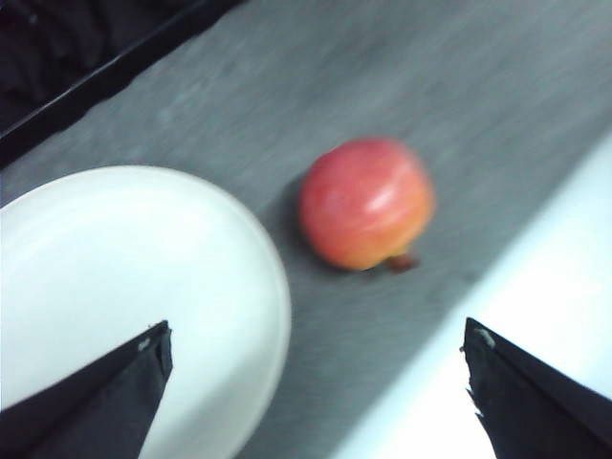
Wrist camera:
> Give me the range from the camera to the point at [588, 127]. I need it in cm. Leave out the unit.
36.3
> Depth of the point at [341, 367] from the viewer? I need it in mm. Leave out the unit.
272
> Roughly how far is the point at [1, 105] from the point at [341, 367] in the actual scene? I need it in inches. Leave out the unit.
11.6
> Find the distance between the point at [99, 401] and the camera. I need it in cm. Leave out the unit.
8.7
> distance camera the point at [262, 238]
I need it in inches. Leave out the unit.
10.6
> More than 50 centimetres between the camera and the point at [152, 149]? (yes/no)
no
